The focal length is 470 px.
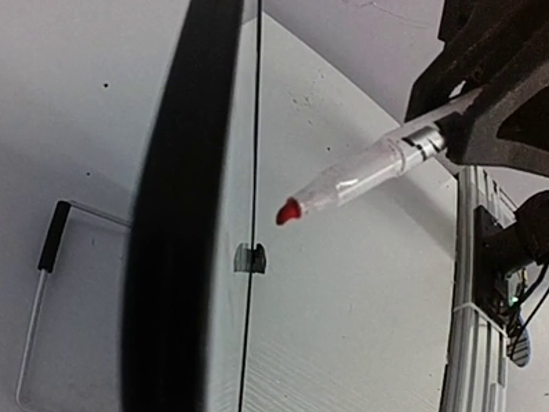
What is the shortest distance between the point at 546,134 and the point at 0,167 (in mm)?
344

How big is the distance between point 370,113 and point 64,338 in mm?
540

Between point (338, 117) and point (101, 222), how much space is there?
14.92 inches

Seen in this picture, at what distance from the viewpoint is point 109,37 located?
0.46 meters

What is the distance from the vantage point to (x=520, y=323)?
60.5 cm

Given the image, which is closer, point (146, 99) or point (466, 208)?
point (146, 99)

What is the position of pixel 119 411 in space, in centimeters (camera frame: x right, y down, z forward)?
(-9.8, 13.3, 27.2)

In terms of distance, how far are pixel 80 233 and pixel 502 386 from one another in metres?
0.51

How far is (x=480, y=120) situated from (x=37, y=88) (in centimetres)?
37.5

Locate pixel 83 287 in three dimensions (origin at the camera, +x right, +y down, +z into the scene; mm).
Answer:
(-132, 56, 304)

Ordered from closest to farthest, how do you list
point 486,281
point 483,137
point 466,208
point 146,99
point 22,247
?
point 483,137
point 22,247
point 146,99
point 486,281
point 466,208

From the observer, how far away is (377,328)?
1.481ft

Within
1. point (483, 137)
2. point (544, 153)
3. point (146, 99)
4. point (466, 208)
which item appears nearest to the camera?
point (483, 137)

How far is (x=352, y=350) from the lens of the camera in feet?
1.37

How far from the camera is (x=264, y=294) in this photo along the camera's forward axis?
0.39m

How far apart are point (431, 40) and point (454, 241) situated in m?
0.29

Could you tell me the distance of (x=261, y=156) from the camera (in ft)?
1.59

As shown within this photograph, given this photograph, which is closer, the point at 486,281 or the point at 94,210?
the point at 94,210

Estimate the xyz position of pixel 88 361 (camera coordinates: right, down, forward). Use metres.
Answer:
(-0.120, 0.102, 0.279)

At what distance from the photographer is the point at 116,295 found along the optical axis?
31.6 centimetres

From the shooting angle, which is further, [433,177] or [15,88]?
[433,177]

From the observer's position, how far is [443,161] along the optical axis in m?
0.76

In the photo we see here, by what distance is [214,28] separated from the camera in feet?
0.15
